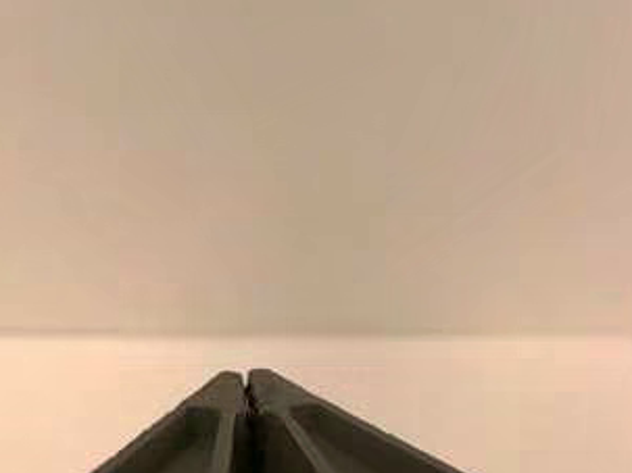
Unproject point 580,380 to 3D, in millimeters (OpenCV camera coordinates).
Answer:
(165, 92, 588)

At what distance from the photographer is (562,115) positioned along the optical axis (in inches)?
20.50

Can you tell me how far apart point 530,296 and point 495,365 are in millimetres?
50

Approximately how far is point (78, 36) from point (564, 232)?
1.030ft

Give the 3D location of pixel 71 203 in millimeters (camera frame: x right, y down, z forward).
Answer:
(-151, -21, 532)

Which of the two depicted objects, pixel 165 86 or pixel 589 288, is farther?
pixel 589 288

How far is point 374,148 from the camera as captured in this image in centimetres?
52.6

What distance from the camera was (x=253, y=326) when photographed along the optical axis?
1.948 ft

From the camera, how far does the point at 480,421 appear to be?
556 millimetres

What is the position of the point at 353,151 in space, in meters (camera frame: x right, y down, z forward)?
(0.020, -0.050, 0.525)

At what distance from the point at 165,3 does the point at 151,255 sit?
165mm

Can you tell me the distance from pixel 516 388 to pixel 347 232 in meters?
0.147

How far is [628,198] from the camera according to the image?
1.822 ft

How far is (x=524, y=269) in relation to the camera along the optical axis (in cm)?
58.1

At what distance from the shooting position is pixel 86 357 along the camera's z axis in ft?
1.903

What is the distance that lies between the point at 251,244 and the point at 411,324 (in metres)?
0.124

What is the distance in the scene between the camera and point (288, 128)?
1.687ft

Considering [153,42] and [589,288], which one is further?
[589,288]

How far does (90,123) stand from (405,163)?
0.185 m

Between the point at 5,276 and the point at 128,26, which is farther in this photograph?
the point at 5,276

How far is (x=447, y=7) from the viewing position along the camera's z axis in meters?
0.479
